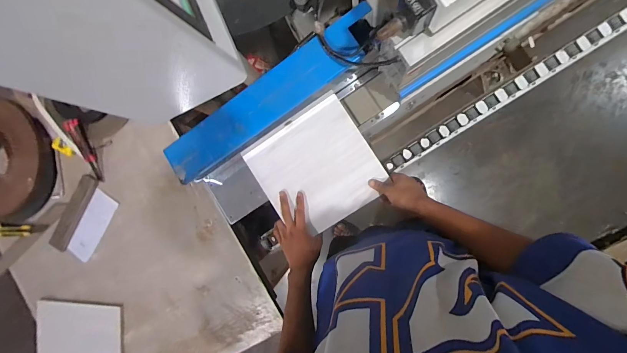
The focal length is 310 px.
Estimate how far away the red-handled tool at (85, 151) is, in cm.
86.0
